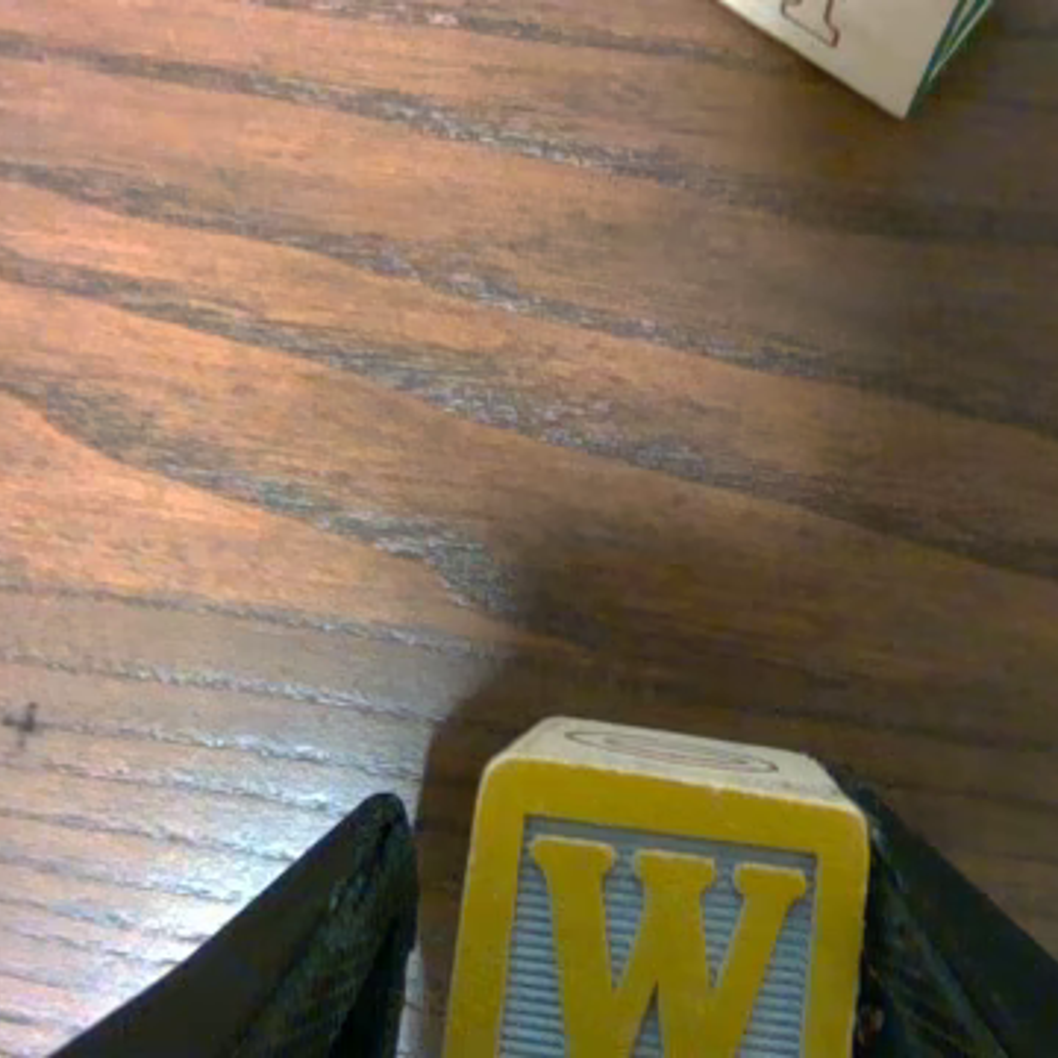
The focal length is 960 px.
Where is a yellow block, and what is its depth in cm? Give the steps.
Pixel: (665, 856)
Edges: (466, 883), (861, 920)
Apparent span = sqrt((861 - 466)^2 + (920 - 883)^2) = 397 px
Actual span ≈ 2.9 cm
Distance = focal length * actual span / apparent span = 960 * 2.9 / 397 = 7.0 cm
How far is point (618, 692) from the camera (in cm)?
10.2
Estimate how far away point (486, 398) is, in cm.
10.7
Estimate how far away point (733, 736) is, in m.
0.101
